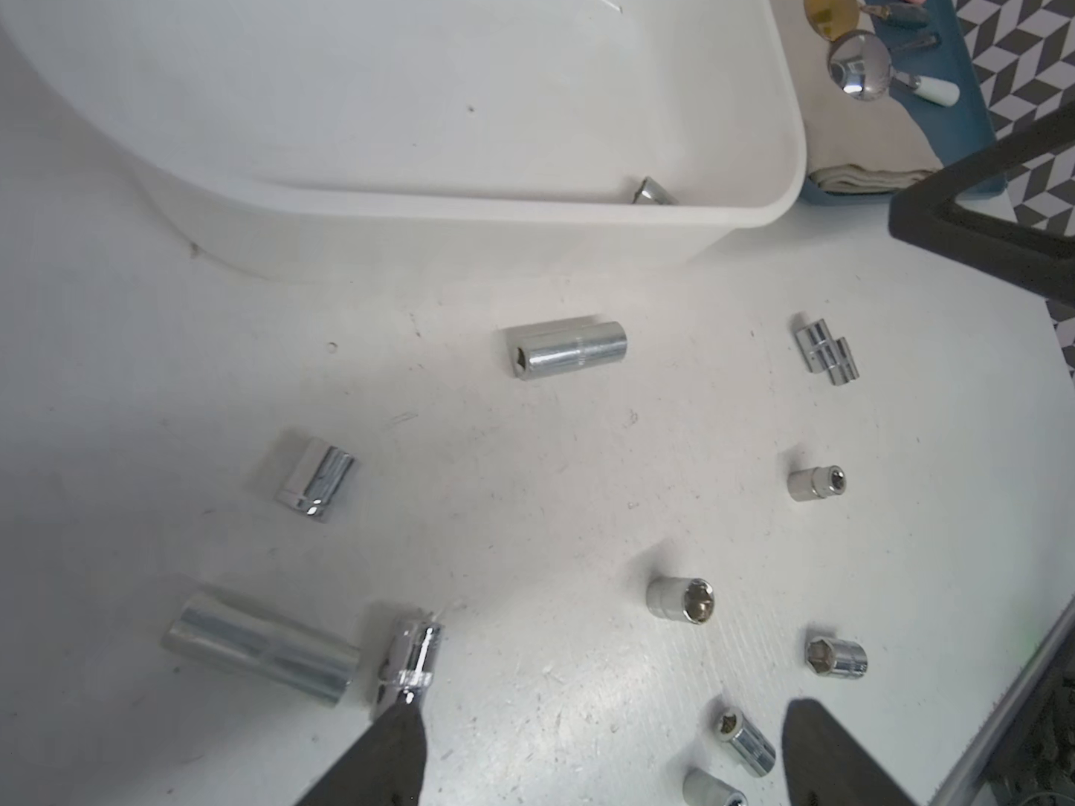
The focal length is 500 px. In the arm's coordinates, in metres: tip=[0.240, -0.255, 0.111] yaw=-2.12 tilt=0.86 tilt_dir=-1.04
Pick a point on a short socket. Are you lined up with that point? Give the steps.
Short socket: at (409, 660)
Where the gripper would land if lowered vertically: (444, 641)
Offset right in the image: about -0.014 m
Offset up in the image: about -0.003 m
Image right, in the arm's axes = (cos(yaw), sin(yaw)) = (cos(-2.12), sin(-2.12)) = (-0.522, -0.853)
Image up, in the arm's axes = (-sin(yaw), cos(yaw)) = (0.853, -0.522)
Move = offset right * image right + offset up * image up = -0.014 * (-0.522, -0.853) + (-0.003) * (0.853, -0.522) = (0.005, 0.014) m
Goal = tip + move = (0.240, -0.255) + (0.005, 0.014) = (0.245, -0.241) m
Length of the move = sqrt(0.005^2 + 0.014^2) = 0.015 m
Lined up (within 0.02 m)? 0.015 < 0.02, so yes
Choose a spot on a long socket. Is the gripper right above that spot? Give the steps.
Long socket: at (260, 653)
Where the gripper would land if lowered vertically: (444, 641)
Offset right in the image: about -0.054 m
Offset up in the image: about 0.002 m
Image right, in the arm's axes = (cos(yaw), sin(yaw)) = (cos(-2.12), sin(-2.12)) = (-0.522, -0.853)
Image up, in the arm's axes = (-sin(yaw), cos(yaw)) = (0.853, -0.522)
Move = offset right * image right + offset up * image up = -0.054 * (-0.522, -0.853) + 0.002 * (0.853, -0.522) = (0.030, 0.045) m
Goal = tip + move = (0.240, -0.255) + (0.030, 0.045) = (0.270, -0.210) m
Length of the move = sqrt(0.030^2 + 0.045^2) = 0.054 m
Lined up (within 0.02 m)? 0.054 >= 0.02, so no
